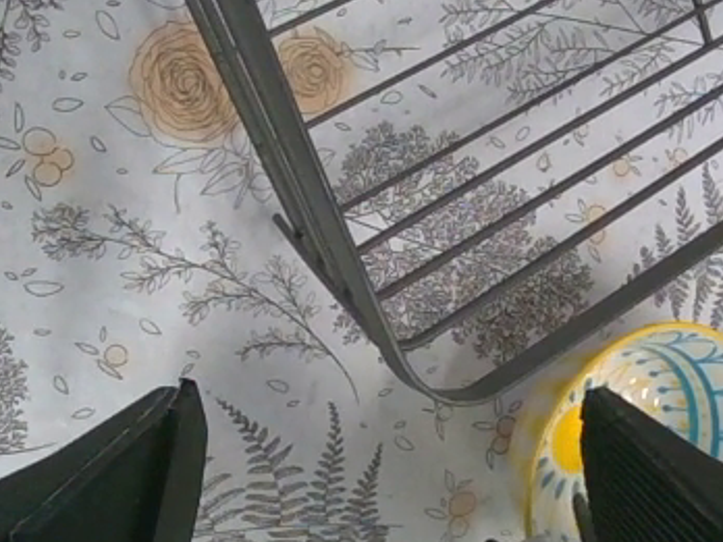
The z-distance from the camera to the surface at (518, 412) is 373 mm.
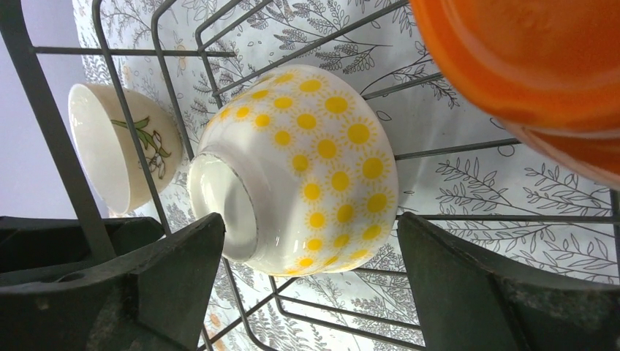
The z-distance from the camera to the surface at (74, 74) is 443 mm.
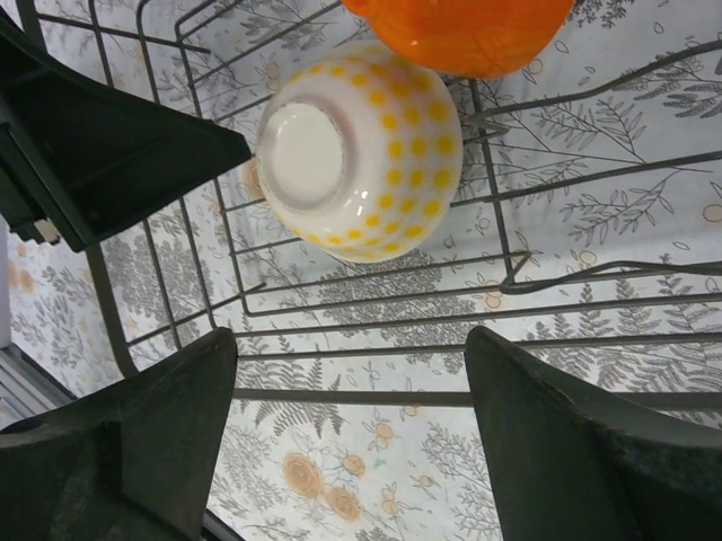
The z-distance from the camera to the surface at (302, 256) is 345 mm.
